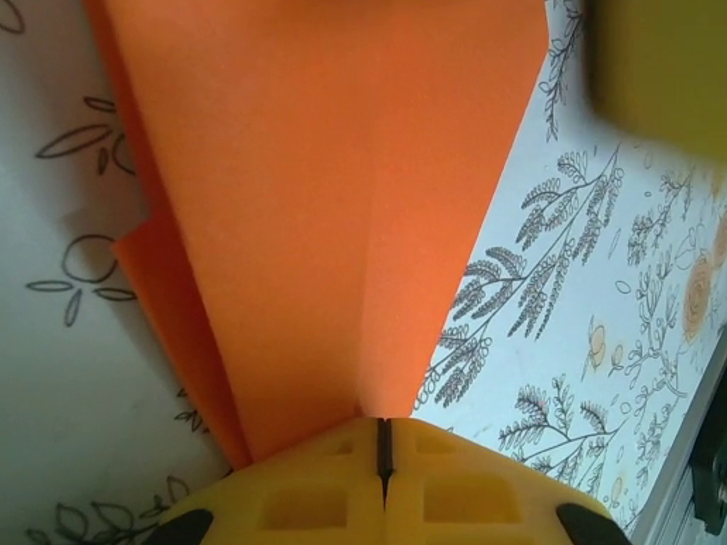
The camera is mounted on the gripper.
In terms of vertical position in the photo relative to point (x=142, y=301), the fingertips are further down.
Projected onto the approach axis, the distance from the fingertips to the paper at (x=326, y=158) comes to 0.2 inches.
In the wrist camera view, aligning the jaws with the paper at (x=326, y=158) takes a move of 0.3 inches to the left and 1.9 inches up.
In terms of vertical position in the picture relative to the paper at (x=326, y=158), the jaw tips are further down.
